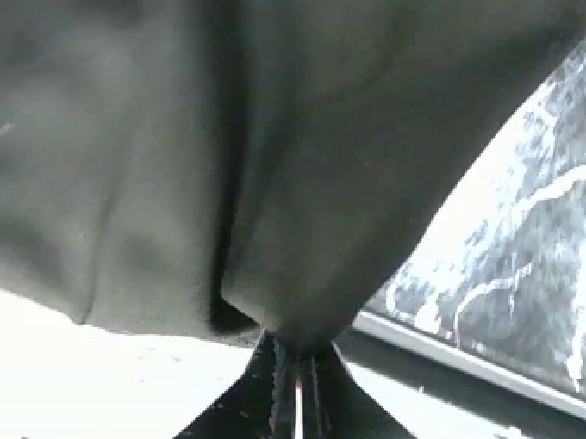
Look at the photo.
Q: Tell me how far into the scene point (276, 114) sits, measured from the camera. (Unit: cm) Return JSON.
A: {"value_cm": 13.1}
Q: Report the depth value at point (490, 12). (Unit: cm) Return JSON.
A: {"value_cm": 10.5}
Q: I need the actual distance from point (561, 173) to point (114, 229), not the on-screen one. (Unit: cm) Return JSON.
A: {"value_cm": 10.6}
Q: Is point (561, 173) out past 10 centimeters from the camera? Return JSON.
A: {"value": true}
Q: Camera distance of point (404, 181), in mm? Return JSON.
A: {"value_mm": 133}
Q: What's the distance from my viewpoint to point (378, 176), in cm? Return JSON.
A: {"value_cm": 13.3}
